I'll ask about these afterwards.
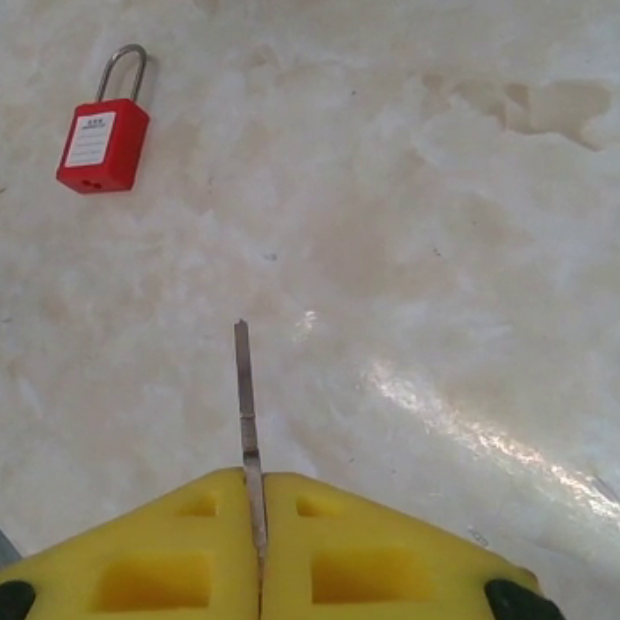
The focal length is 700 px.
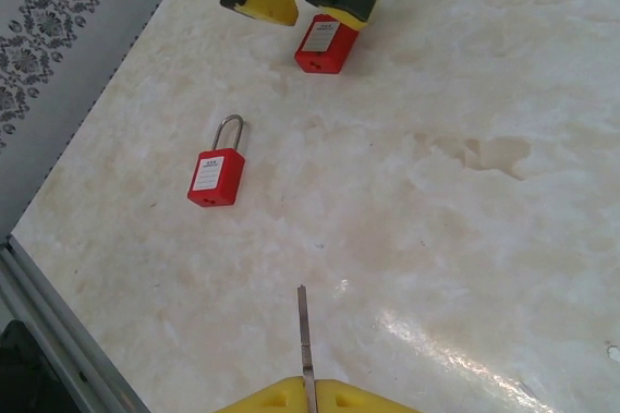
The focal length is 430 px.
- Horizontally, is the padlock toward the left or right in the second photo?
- left
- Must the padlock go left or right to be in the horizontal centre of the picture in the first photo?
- right
